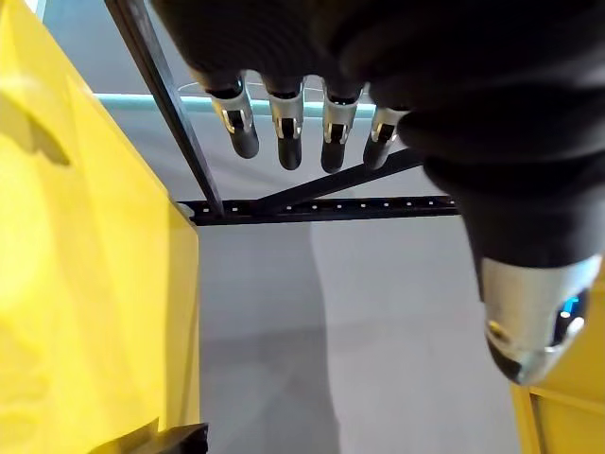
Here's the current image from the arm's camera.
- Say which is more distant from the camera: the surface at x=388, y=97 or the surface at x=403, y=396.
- The surface at x=403, y=396
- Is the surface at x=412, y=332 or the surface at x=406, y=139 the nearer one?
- The surface at x=406, y=139
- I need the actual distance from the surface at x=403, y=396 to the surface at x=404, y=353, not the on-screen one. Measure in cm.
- Approximately 9.2 cm
